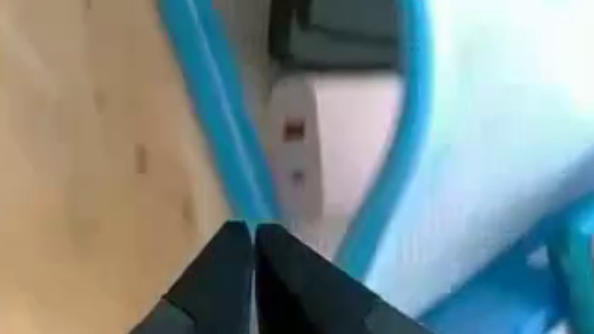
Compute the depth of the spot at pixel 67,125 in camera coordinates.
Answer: 15.1 centimetres
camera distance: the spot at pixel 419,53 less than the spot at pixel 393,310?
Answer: no
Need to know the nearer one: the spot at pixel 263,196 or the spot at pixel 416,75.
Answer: the spot at pixel 416,75
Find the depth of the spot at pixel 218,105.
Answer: 17.4 centimetres
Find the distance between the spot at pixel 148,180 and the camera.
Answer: 16.5 centimetres
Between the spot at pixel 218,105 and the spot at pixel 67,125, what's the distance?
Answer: 4.4 centimetres
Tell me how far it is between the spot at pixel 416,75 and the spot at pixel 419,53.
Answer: 0.5 centimetres
